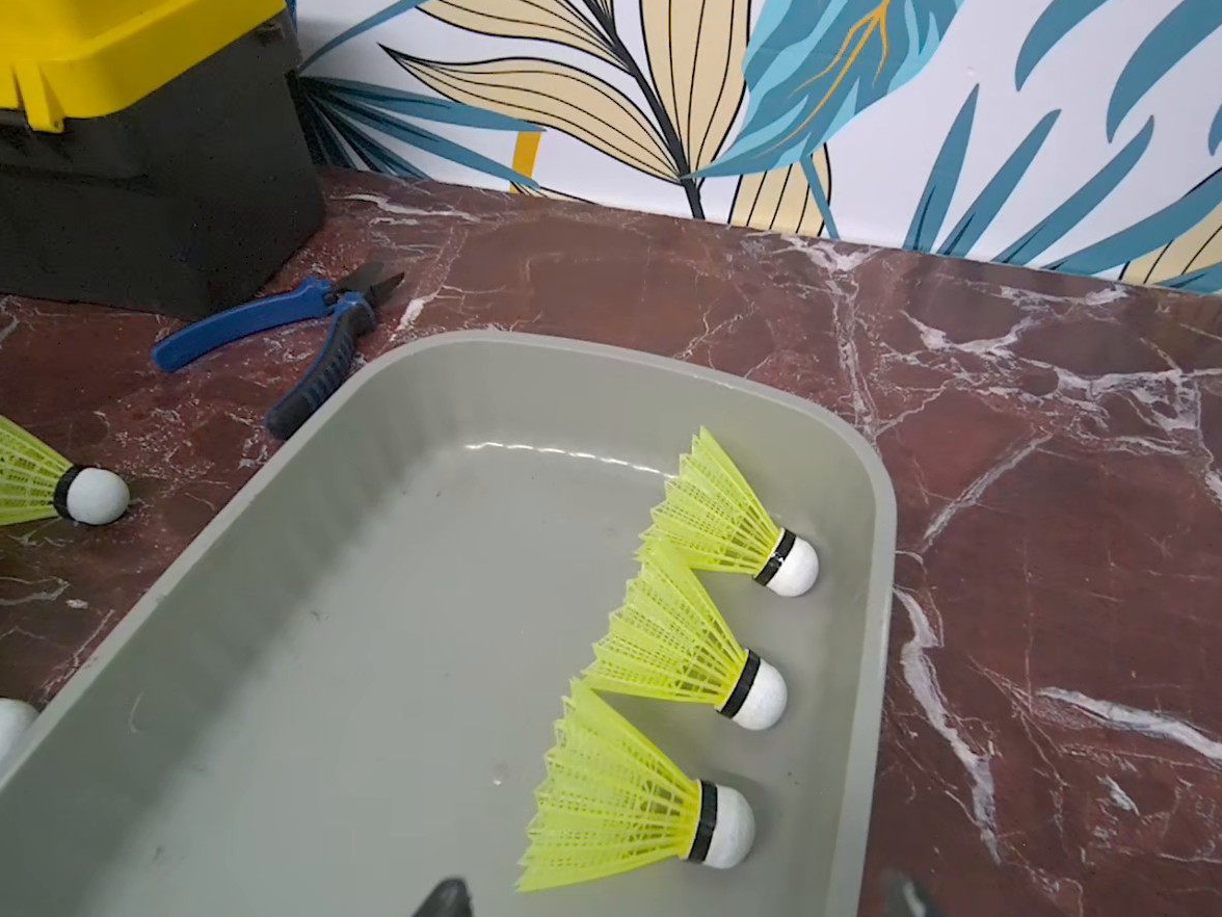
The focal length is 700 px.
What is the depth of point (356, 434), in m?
0.331
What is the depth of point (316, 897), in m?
0.249
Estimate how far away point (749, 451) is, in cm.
34.2
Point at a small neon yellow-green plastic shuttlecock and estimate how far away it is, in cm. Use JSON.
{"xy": [713, 519], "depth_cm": 30.5}
